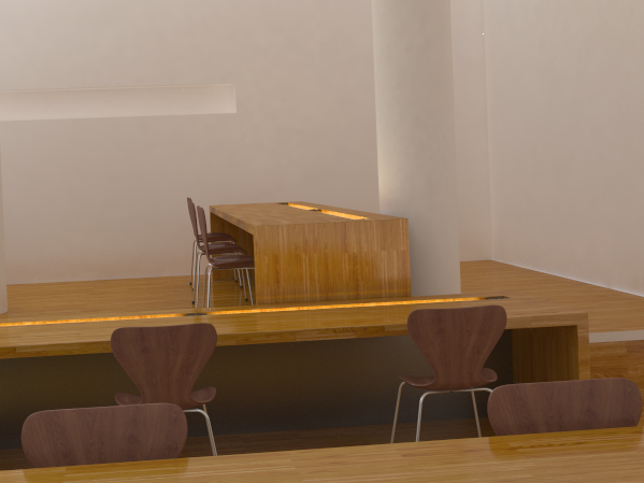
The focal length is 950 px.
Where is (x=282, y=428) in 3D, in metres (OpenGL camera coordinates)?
(-0.19, -0.89, -4.61)

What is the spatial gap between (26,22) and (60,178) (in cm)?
135

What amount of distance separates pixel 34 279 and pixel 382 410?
4255mm

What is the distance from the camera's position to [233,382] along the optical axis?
455cm

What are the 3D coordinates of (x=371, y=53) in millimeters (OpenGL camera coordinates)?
(432, 1648, -8336)

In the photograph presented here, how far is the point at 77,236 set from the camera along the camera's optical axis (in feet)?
26.2

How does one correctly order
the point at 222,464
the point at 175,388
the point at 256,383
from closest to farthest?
the point at 222,464 → the point at 175,388 → the point at 256,383

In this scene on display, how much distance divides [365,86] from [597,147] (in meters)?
2.40

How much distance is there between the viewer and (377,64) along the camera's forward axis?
5237 millimetres

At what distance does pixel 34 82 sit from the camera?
25.7 ft

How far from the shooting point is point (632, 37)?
238 inches

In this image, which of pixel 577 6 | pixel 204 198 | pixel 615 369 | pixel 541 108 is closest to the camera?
pixel 615 369

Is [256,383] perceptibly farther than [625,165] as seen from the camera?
No

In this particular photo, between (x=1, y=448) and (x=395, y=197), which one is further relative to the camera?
(x=395, y=197)

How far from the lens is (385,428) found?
15.2 ft

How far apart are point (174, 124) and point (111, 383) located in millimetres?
3990

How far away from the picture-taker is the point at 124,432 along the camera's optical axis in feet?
7.45

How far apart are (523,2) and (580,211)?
1844 millimetres

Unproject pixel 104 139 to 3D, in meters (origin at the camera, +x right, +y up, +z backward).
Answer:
(-1.85, 0.87, -7.96)

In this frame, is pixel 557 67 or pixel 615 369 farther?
pixel 557 67

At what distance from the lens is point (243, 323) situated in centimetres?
404

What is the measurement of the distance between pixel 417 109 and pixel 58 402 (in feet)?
7.81

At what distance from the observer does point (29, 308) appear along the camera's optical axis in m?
6.40
